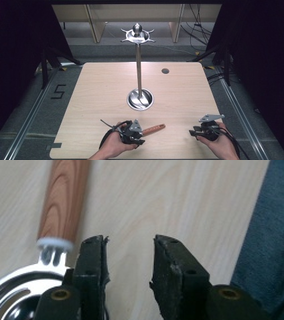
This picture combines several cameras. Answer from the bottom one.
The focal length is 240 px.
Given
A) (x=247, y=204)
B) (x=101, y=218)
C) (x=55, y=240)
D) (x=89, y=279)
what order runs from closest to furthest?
(x=89, y=279) < (x=55, y=240) < (x=101, y=218) < (x=247, y=204)

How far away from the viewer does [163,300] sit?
9.3 centimetres

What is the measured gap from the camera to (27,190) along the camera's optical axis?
0.157 meters

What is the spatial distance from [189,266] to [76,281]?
0.117 ft

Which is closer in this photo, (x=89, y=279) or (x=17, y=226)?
(x=89, y=279)

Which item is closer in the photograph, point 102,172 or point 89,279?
point 89,279

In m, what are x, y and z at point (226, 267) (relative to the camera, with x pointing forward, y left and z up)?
(0.178, -0.058, -0.019)

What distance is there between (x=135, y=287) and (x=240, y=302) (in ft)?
0.298

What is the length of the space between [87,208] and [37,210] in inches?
1.30

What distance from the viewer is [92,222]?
16.3 centimetres

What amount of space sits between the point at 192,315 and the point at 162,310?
0.017 m

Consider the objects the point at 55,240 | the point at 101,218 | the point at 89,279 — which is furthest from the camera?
the point at 101,218

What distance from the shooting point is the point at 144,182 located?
18.6 cm

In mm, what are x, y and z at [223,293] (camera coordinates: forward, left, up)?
(76, -24, -16)

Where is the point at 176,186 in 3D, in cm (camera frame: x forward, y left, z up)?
(19.3, -2.6, 4.2)

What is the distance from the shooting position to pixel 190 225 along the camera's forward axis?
7.21 inches

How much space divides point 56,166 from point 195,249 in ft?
0.371

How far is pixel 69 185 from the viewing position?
0.512ft

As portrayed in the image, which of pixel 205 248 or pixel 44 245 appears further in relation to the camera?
pixel 205 248

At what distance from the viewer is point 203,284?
7.7cm

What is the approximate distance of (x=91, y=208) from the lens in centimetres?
16.6

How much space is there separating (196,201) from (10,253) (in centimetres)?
13.7

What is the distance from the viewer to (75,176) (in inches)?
6.31
